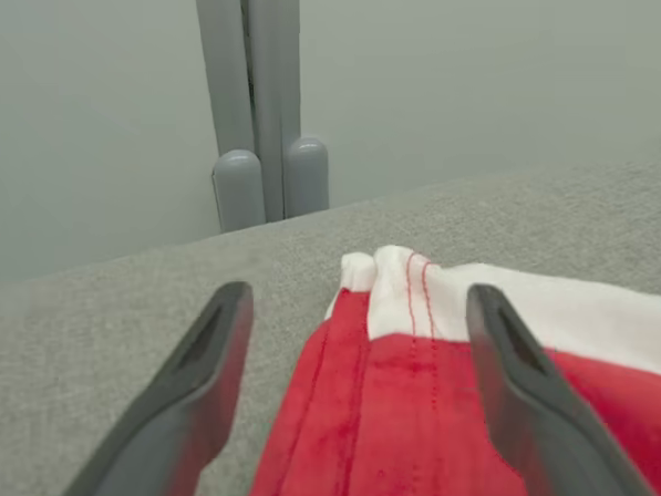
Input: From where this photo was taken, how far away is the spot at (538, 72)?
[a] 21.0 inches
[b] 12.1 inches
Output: a
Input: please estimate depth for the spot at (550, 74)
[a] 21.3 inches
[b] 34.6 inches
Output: a
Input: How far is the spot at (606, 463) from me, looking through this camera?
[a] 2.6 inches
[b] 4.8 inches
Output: a
